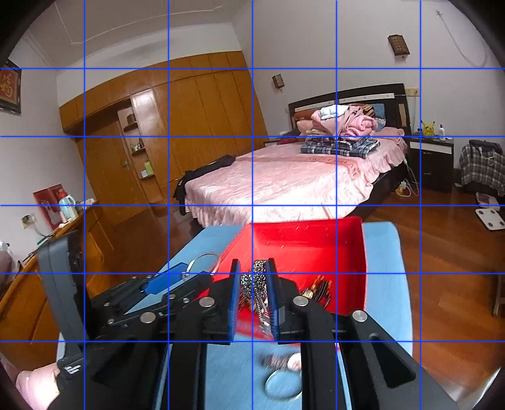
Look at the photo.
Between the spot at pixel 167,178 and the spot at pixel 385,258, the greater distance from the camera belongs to the spot at pixel 167,178.
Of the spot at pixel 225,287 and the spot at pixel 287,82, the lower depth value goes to the spot at pixel 225,287.
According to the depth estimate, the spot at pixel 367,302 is 24 cm from the camera.
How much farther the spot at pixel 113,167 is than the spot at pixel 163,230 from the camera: 56 cm.
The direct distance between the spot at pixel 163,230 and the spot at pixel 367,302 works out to 245 cm.
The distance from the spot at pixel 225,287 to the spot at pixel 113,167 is 388 cm.
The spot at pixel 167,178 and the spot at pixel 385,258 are 325 cm apart.
